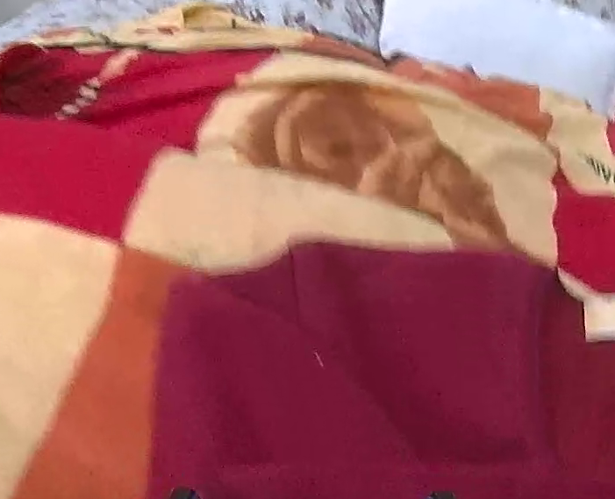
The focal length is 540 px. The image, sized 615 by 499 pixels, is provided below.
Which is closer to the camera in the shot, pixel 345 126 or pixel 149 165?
pixel 149 165

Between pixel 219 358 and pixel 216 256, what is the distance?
0.06 meters

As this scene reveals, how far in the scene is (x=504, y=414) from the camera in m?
0.19

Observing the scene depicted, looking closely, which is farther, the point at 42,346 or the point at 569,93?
the point at 569,93

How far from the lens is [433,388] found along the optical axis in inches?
7.40

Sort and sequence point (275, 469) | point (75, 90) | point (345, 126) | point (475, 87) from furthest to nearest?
point (475, 87) > point (75, 90) > point (345, 126) > point (275, 469)

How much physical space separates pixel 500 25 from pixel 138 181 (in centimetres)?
65.6

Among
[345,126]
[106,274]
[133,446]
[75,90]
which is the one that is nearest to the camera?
[133,446]

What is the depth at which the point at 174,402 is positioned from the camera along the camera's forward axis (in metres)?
0.16

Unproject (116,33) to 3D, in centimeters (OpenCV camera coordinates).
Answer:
(-18.8, -22.8, 49.4)

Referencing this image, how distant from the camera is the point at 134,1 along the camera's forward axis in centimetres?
73.8

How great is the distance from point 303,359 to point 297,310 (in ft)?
0.07

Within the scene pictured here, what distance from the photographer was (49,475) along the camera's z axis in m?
0.15

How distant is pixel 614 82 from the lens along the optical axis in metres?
0.72

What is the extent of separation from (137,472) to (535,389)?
0.16 metres

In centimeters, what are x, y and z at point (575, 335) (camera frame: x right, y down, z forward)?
(12.1, 3.4, 21.9)

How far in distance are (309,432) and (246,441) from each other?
0.02 metres

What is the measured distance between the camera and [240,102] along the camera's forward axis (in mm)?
318

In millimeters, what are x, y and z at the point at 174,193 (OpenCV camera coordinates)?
(-55, -25, 221)

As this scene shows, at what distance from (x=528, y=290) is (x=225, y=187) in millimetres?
136

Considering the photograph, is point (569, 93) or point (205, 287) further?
point (569, 93)

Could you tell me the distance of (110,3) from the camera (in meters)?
0.72

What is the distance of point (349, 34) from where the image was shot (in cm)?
73.3
